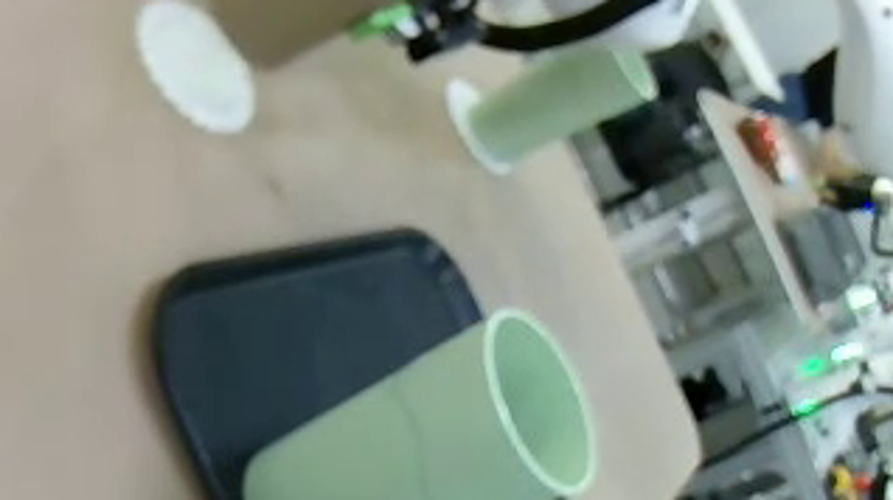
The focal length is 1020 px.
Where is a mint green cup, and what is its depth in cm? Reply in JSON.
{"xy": [478, 433], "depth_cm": 41.3}
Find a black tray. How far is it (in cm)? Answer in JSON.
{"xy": [265, 338], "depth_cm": 56.8}
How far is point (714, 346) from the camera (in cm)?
237.3
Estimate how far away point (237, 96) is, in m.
0.642
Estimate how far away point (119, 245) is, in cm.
50.6
